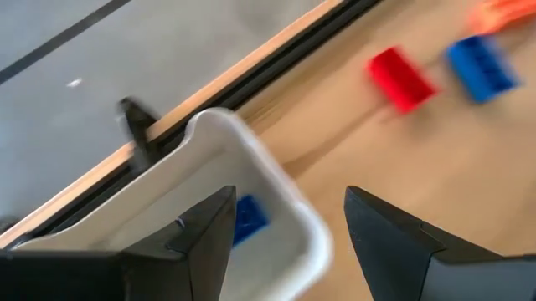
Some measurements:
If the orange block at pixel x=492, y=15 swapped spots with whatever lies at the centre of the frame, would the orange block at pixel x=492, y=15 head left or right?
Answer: left
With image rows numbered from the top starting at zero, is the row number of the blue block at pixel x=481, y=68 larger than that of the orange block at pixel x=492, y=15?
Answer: yes
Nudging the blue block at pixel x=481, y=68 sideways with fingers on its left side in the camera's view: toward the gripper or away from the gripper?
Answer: away from the gripper
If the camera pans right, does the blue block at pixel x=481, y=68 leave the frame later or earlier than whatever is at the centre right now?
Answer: later
